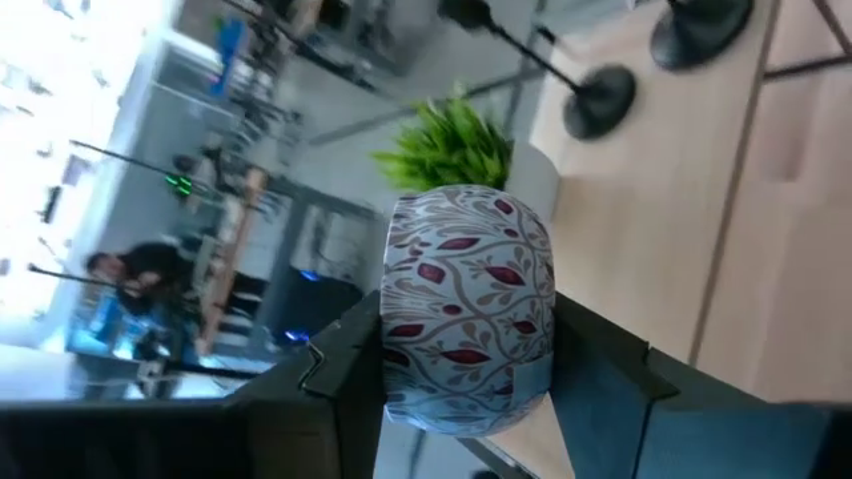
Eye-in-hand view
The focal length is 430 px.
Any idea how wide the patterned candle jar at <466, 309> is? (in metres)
0.036

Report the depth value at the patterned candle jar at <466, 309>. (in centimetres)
8.6

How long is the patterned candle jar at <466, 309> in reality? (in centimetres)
5.8

